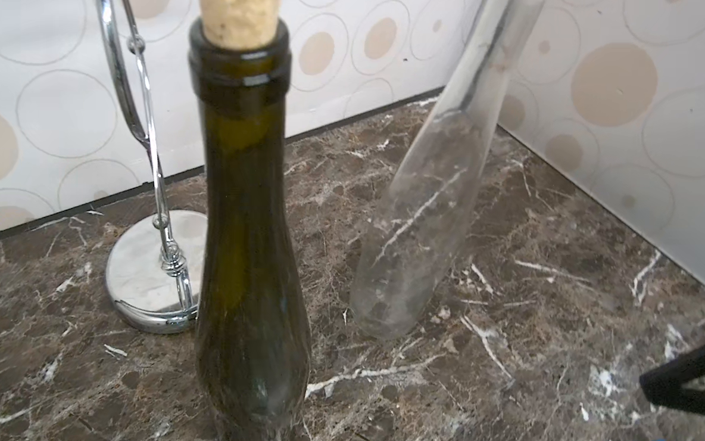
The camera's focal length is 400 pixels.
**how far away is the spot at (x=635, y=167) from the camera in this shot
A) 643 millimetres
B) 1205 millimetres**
A

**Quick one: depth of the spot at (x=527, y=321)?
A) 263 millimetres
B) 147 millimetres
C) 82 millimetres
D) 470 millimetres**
D

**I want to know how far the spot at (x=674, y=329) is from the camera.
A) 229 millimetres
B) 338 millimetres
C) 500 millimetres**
C

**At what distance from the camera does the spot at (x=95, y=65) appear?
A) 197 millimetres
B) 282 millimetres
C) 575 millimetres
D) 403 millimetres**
D

